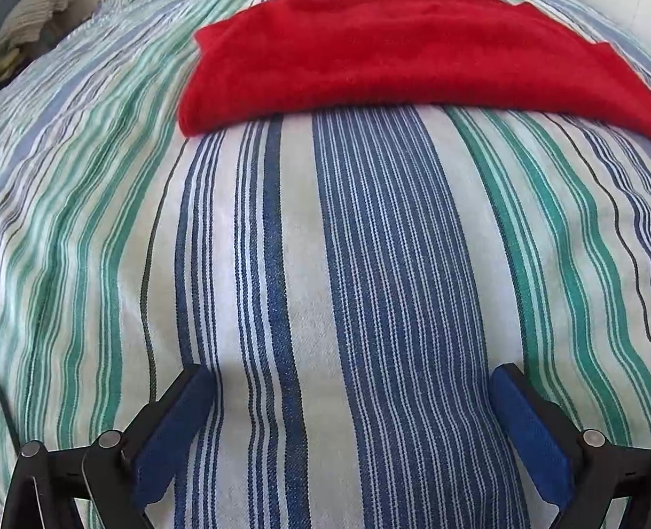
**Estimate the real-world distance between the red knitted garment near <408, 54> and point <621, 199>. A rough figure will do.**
roughly 138 millimetres

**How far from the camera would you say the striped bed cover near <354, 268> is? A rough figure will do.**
Roughly 105 millimetres from the viewpoint.

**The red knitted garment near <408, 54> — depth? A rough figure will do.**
156 millimetres.

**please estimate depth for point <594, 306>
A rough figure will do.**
90 millimetres.

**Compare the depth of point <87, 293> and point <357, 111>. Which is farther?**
Farther: point <357, 111>

